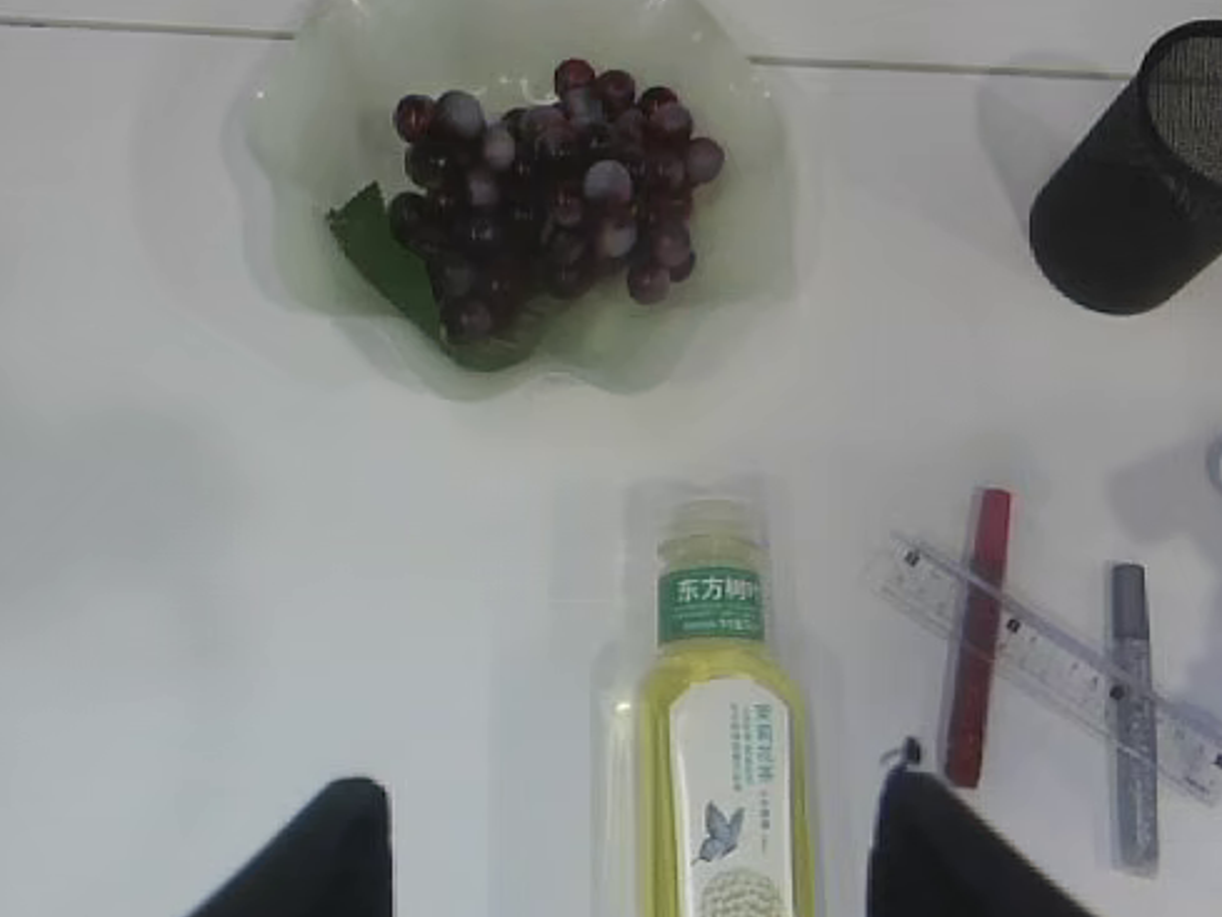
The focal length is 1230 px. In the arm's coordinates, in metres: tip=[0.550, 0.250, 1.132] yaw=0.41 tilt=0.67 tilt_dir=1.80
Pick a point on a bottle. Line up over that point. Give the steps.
Bottle: pixel (733, 833)
Spot straight below the gripper: (482, 892)
Gap right in the picture ≈ 0.084 m
Gap up in the picture ≈ 0.020 m
Picture right, in the arm's axes = (cos(yaw), sin(yaw)) = (cos(0.41), sin(0.41)) = (0.917, 0.399)
Picture up, in the arm's axes = (-sin(yaw), cos(yaw)) = (-0.399, 0.917)
Move = gap right · picture right + gap up · picture up = 0.084 · (0.917, 0.399) + 0.020 · (-0.399, 0.917) = (0.069, 0.052) m
Goal = tip + move = (0.550, 0.250) + (0.069, 0.052) = (0.619, 0.302) m
Distance to move = √(0.069² + 0.052²) = 0.086 m
Lined up already (within 0.02 m)? 0.086 ≥ 0.02, so no
